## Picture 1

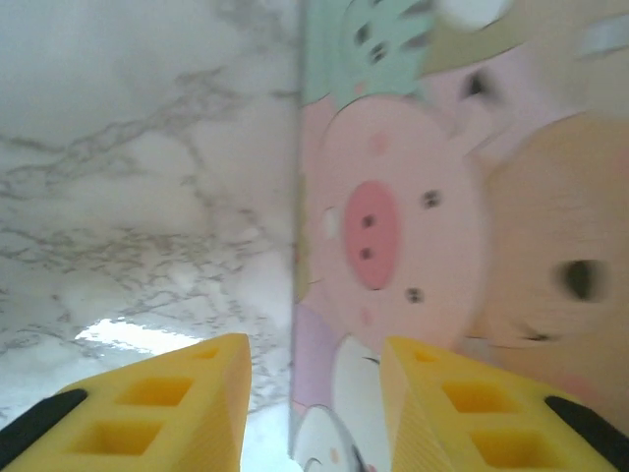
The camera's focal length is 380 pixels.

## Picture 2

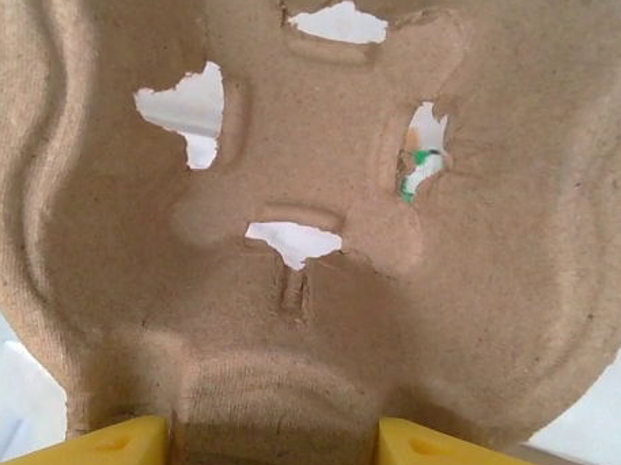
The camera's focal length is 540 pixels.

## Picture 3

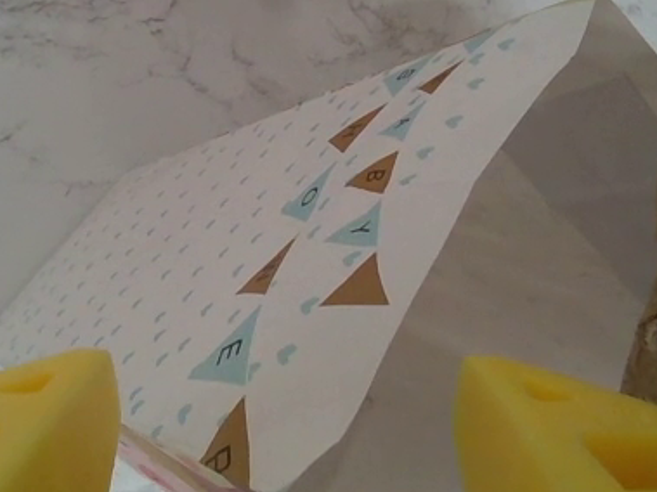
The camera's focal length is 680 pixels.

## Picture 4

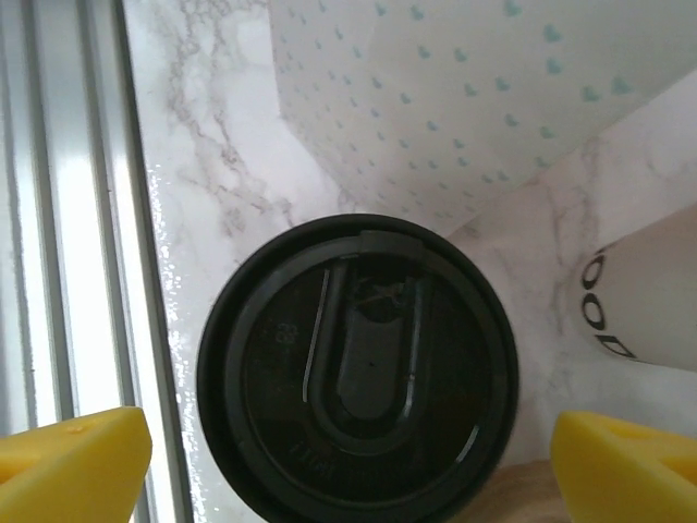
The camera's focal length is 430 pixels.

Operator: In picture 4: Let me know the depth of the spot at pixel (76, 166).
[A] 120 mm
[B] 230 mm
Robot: [B]
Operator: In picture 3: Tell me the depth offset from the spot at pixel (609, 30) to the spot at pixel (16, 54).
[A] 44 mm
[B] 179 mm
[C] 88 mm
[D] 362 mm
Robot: [B]
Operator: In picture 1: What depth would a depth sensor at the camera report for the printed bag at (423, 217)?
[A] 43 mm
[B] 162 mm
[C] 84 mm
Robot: [C]
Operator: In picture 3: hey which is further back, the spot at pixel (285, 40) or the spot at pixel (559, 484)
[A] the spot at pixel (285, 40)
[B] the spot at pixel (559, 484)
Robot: [A]
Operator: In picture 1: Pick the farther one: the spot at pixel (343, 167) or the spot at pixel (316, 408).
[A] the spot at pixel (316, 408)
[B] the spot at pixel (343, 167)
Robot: [A]
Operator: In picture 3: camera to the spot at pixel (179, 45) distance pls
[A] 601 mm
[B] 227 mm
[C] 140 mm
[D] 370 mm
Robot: [D]
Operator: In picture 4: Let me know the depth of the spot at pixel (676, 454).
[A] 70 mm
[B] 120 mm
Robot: [A]
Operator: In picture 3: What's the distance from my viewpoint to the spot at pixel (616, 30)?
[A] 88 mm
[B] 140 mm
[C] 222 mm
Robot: [B]
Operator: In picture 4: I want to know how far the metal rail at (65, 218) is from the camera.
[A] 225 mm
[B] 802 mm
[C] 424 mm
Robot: [A]
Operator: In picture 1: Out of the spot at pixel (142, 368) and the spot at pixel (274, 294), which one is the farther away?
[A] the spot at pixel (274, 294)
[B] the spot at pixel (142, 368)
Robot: [A]
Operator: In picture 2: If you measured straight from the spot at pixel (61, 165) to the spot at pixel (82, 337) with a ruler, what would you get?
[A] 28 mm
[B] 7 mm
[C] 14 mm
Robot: [A]
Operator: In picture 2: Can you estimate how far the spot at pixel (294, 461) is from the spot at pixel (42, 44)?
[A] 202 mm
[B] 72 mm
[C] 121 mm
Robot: [B]
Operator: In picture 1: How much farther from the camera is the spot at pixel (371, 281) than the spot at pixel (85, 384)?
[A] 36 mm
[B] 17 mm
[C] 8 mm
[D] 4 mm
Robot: [A]
